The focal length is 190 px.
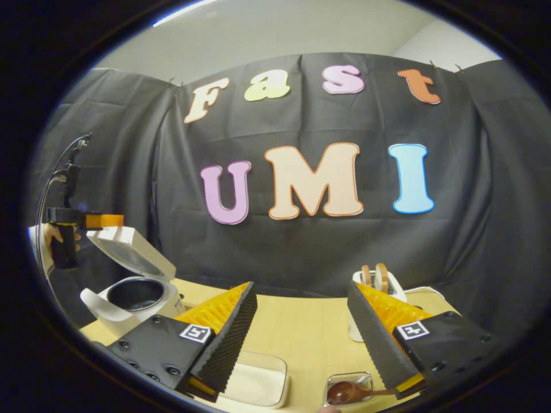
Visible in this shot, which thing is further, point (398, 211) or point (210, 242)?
point (210, 242)

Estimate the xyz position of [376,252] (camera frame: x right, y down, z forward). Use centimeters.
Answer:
(38.1, 19.9, 60.7)

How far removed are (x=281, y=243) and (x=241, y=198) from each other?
0.270 m

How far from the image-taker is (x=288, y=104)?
73.3 cm

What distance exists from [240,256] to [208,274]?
22.8cm

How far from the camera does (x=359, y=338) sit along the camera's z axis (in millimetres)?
315

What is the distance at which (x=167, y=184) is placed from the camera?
853 millimetres

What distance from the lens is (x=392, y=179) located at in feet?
1.976

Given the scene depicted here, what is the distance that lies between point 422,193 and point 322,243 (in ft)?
1.515

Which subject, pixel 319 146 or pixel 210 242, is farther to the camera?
pixel 210 242

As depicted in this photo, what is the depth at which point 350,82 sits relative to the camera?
0.668m

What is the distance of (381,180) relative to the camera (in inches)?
24.36

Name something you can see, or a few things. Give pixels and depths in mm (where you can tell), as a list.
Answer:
- lid [136,253]
- wooden table [303,332]: 420 mm
- white rice cooker [124,301]
- small clear holder [350,379]
- white toaster [377,284]: 397 mm

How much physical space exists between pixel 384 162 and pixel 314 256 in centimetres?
51.4

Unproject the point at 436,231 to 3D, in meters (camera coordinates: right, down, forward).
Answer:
(0.604, 0.106, 0.498)

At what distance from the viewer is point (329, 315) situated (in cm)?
49.5

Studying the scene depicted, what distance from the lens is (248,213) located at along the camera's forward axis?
77.5cm

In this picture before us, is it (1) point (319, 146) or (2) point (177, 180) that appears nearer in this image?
(1) point (319, 146)
